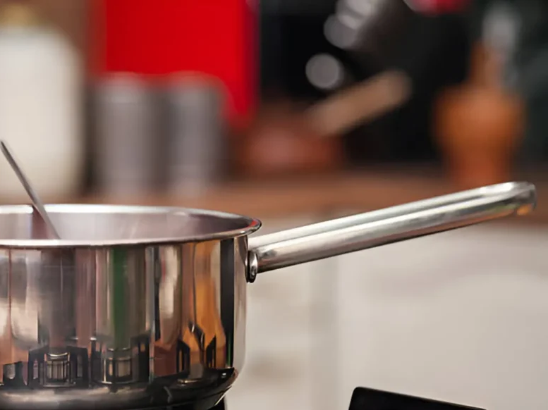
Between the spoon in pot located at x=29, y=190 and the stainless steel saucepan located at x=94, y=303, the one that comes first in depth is the stainless steel saucepan.
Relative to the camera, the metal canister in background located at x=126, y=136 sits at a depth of 5.2 feet.
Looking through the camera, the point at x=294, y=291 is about 5.2 feet away.
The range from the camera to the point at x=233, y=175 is 5.9 feet.
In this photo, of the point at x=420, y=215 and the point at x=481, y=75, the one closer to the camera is the point at x=420, y=215.
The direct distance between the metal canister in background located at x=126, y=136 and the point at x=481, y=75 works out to 1.4 feet.
